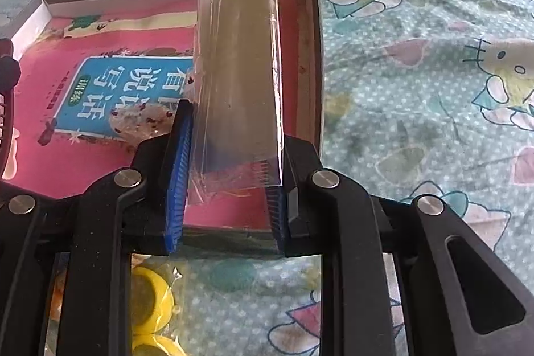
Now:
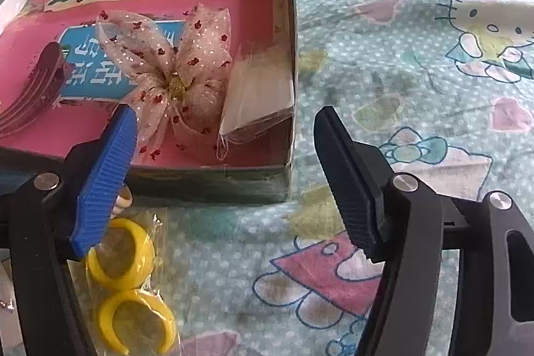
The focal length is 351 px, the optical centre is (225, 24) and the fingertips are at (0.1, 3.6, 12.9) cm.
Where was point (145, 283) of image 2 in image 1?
[163, 329]
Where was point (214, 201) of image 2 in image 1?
[233, 252]
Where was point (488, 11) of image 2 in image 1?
[516, 52]
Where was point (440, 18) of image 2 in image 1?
[468, 60]
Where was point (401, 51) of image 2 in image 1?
[427, 97]
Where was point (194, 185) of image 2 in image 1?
[214, 240]
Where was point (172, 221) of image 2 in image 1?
[191, 272]
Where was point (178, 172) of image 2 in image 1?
[197, 227]
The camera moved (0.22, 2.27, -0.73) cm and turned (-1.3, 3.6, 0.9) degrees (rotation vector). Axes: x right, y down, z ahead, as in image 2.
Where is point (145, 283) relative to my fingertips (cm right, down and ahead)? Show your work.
Match in image 1: (163, 329)
Lens distortion: too large to triangulate
Depth ~ 12.1 cm
Right of the camera ~ -3.5 cm
Down from the camera ~ 11.5 cm
Offset = (right, down, depth) - fingertips = (-3.5, 11.5, 12.1) - (0.1, 3.6, 12.9) = (-3.6, 7.9, -0.8) cm
Between the fingers? no
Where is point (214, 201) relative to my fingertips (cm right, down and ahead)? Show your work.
Match in image 1: (233, 252)
Lens distortion: too large to triangulate
Depth ~ 15.5 cm
Right of the camera ~ -0.5 cm
Down from the camera ~ 8.6 cm
Offset = (right, down, depth) - fingertips = (-0.5, 8.6, 15.5) - (0.1, 3.6, 12.9) = (-0.6, 5.0, 2.6) cm
Between the fingers? no
